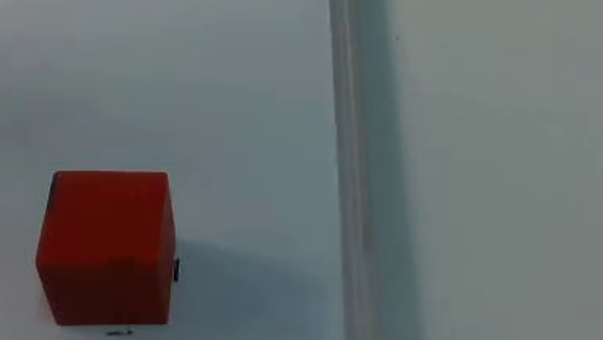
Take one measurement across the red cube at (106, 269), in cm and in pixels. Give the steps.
Physical size ≈ 6.8 cm
Edge pixels: (106, 171), (106, 325)
Size in the image = 325 − 171 = 154 px
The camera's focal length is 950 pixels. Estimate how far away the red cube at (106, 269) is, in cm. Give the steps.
Depth = focal length × physical size ÷ size in the image = 950 × 6.8 ÷ 154 = 41.9 cm
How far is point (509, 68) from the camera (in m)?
0.543
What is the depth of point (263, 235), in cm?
45.9
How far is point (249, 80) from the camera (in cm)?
52.9
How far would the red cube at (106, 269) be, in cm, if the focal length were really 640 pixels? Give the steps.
Depth = focal length × physical size ÷ size in the image = 640 × 6.8 ÷ 154 = 28.3 cm
